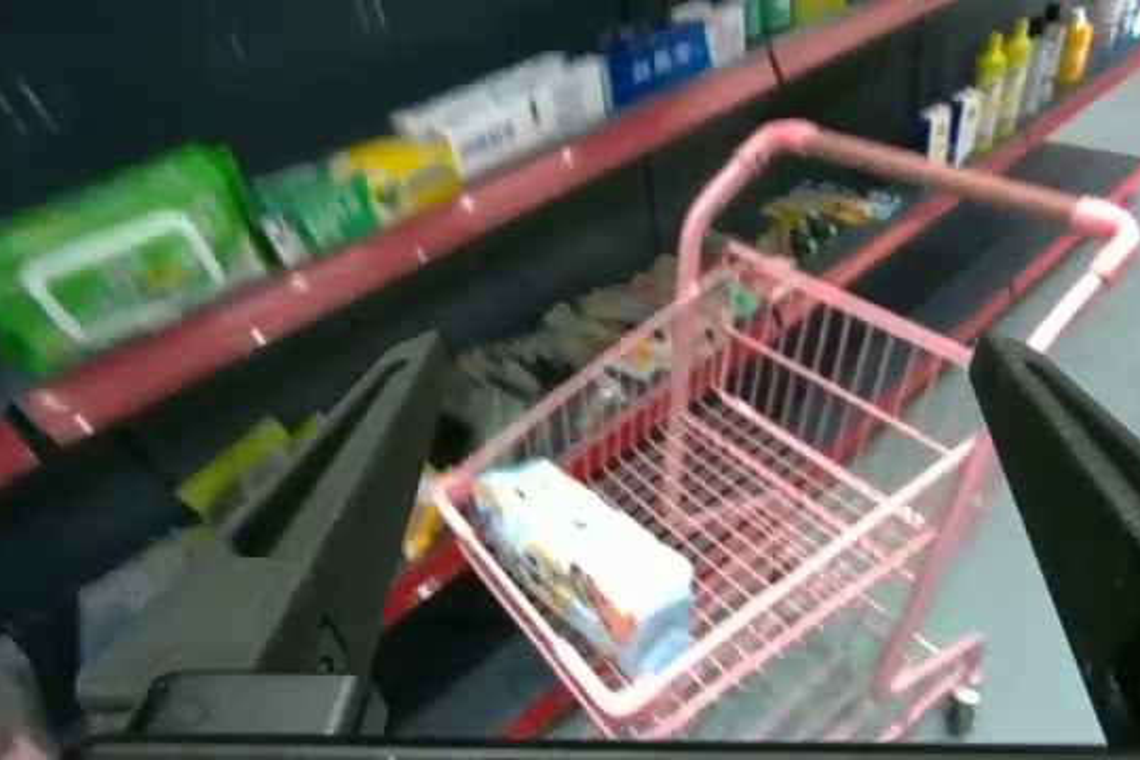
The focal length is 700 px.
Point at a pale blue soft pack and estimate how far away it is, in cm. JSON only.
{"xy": [581, 556], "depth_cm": 60.8}
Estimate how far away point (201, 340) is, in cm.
58.9
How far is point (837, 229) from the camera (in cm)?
121.9
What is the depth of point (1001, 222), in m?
1.799
